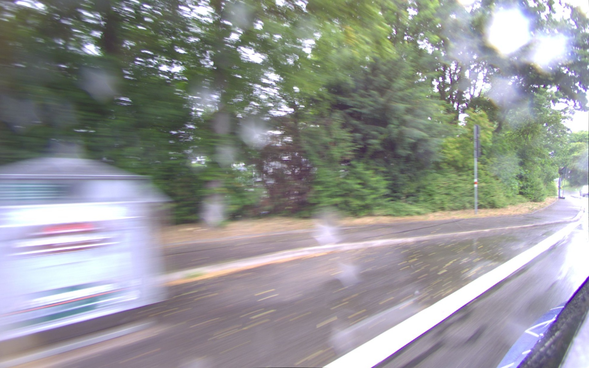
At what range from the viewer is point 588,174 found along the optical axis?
2991 inches

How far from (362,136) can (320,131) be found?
148 centimetres

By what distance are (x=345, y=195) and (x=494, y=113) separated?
12.6 m

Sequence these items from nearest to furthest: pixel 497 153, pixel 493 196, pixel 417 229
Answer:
pixel 417 229, pixel 493 196, pixel 497 153

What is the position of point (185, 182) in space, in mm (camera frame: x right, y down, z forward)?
(-2648, 52, 7699)

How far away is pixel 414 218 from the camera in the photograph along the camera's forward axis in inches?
395

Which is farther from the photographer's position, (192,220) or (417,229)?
(417,229)

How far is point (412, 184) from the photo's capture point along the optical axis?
11238mm

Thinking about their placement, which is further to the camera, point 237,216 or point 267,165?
point 237,216

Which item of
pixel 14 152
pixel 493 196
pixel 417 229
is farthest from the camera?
pixel 493 196

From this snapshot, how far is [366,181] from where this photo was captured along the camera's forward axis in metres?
9.80

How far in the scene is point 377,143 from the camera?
9874 mm

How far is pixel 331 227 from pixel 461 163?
7475 millimetres

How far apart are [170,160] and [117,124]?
1.16m

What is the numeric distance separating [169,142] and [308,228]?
3.90 metres

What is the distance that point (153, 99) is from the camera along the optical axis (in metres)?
6.32

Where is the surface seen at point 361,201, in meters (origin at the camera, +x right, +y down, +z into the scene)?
(2.26, 0.66, 9.75)

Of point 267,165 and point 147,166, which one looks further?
point 267,165

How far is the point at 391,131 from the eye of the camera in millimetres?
9613

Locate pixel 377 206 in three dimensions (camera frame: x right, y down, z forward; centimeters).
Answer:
(301, 86, 1057)

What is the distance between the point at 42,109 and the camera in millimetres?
5255

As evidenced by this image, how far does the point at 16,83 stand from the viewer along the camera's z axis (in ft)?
15.2

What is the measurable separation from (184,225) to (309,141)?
4.29m
